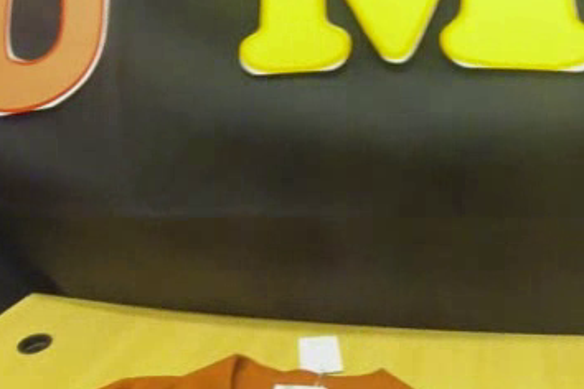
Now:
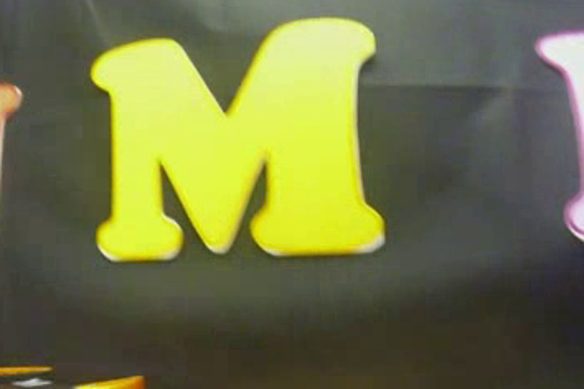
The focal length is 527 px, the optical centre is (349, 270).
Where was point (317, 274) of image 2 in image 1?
[518, 93]
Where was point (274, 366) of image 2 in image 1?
[457, 208]
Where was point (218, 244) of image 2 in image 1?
[397, 54]
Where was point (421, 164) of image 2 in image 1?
out of view
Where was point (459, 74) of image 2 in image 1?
out of view
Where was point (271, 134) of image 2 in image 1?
out of view
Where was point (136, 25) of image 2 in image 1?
out of view
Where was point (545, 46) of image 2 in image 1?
out of view
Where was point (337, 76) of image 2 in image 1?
out of view
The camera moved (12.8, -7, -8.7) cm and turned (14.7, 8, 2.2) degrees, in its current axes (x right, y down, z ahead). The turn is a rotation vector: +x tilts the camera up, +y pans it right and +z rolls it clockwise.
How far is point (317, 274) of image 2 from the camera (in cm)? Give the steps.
Same point in image 1: (518, 93)
Lens distortion: too large to triangulate
Depth by eye ≈ 60.5 cm
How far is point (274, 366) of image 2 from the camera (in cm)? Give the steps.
Same point in image 1: (457, 208)
Lens distortion: too large to triangulate
Depth by eye ≈ 64.0 cm
